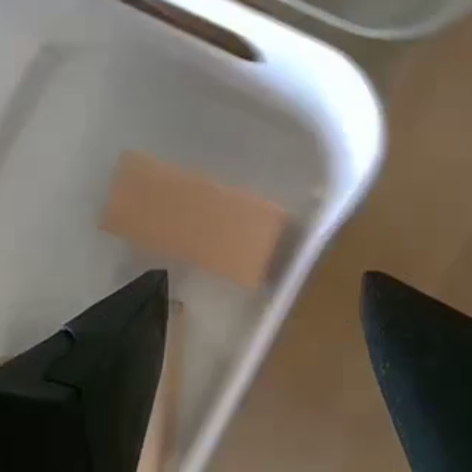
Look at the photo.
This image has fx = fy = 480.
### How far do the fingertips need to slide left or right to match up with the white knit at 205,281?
not in frame

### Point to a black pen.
not in view

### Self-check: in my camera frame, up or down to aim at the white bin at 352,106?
up

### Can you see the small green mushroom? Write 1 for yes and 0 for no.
0

